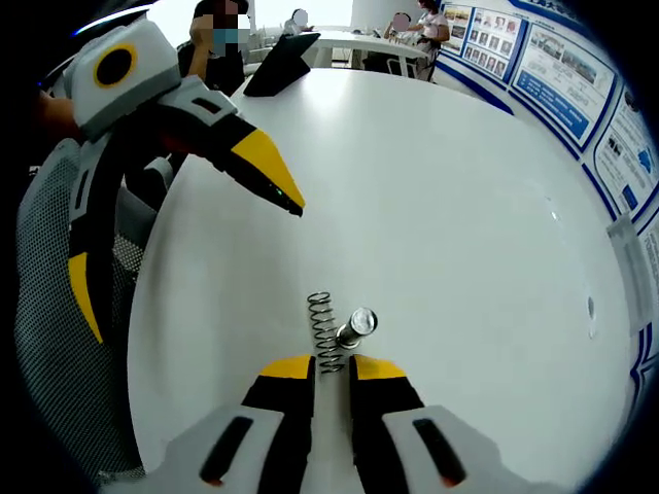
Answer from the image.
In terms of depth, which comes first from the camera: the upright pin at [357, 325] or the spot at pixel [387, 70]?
The upright pin at [357, 325].

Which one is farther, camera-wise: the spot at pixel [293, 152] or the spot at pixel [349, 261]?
The spot at pixel [293, 152].

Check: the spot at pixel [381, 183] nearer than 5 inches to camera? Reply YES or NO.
NO.

